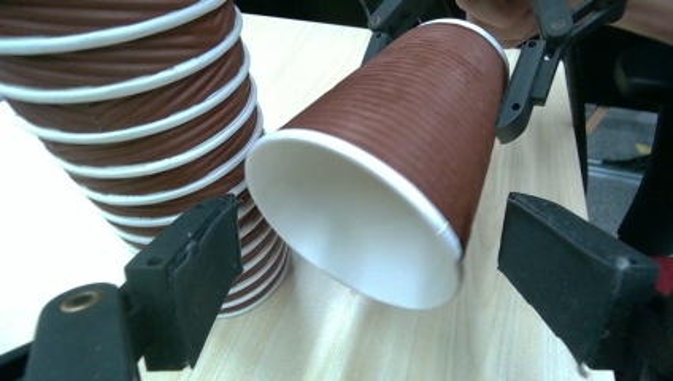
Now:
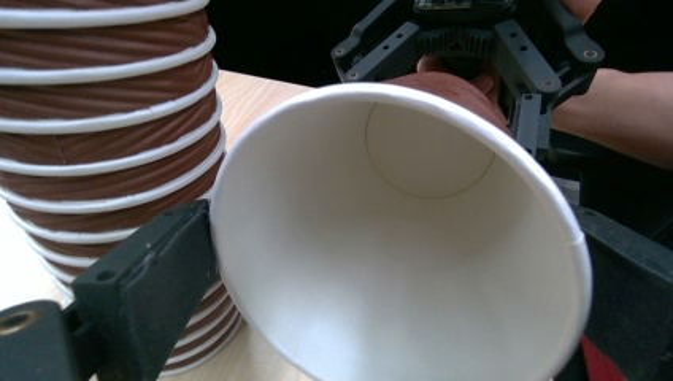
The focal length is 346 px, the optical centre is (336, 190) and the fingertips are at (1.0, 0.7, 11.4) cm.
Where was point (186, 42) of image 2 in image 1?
out of view
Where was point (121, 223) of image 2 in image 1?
[163, 184]
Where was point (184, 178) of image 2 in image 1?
[219, 136]
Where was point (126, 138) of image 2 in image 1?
[155, 101]
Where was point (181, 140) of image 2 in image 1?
[211, 99]
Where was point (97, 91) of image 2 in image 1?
[118, 54]
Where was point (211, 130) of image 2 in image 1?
[241, 85]
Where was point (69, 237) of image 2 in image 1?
[118, 199]
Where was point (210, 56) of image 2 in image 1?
[231, 3]
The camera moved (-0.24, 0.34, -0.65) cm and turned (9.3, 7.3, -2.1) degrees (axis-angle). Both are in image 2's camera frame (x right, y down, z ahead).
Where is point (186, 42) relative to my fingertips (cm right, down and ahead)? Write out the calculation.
In image 1: out of view, so can't triangulate
Depth ≈ 11.3 cm
Right of the camera = (x - centre x) * depth / focal length = (186 - 336) * 11.3 / 346 = -4.9 cm
Down from the camera = (y - centre y) * depth / focal length = (42 - 190) * 11.3 / 346 = -4.8 cm
From the fingertips = (right, down, depth) - fingertips = (-4.9, -4.8, 11.3) - (1.0, 0.7, 11.4) = (-5.9, -5.5, -0.1) cm
Between the fingers? no
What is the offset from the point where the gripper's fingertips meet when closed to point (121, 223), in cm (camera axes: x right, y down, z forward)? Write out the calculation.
In image 1: (163, 184)
Lens distortion: small
With the camera's turn undone = (163, 184) rotated by (-9.3, -7.3, 2.1) degrees = (101, 235)
Parallax in x = 101 - 121 = -20 px
Pixels from centre = 101 - 336 = -235 px
Depth = (focal length * move right - pixels from centre * move ahead) / parallax = (346 * (-0.24) - (-235) * (-0.65)) / (-20) = (-83.04 - 152.75) / (-20) = -235.79 / (-20) = 11.8 cm
Right of the camera = (x - centre x) * depth / focal length = (121 - 336) * 11.8 / 346 = -7.3 cm
Down from the camera = (y - centre y) * depth / focal length = (223 - 190) * 11.8 / 346 = 1.1 cm
From the fingertips = (right, down, depth) - fingertips = (-7.3, 1.1, 11.8) - (1.0, 0.7, 11.4) = (-8.3, 0.4, 0.4) cm
Between the fingers? no
